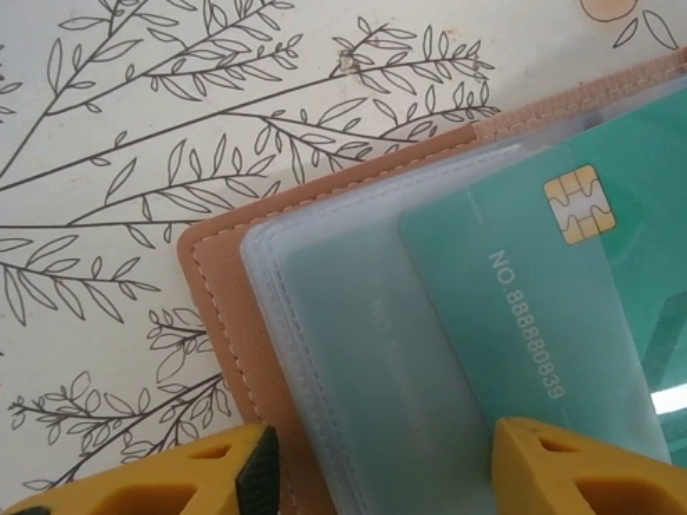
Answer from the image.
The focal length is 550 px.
1. Let me know the depth of the spot at pixel (632, 356). Roughly is fine. Write numbers in words.
Nine centimetres
2. Judge whether the teal credit card at (601, 287) lies more than 20 centimetres away from the camera. Write 1 for yes and 0 for no.
0
3. How far back from the lens is the spot at pixel (2, 471)? Roughly is fine. Write numbers in words.
Ten centimetres
4. The spot at pixel (2, 479) is less than 20 centimetres from camera, true? Write 1 for yes and 0 for no.
1
5. How far away does the spot at pixel (617, 431) sit from the point where this was shot? Roughly is fine. Write numbers in words.
Nine centimetres
6. Work out how far the teal credit card at (601, 287) is from the spot at pixel (2, 471). Roughly is fine. Write numbers in words.
Eleven centimetres
7. Could you estimate how far the spot at pixel (459, 450) is from the camera? Roughly is fine. Write numbers in words.
Nine centimetres
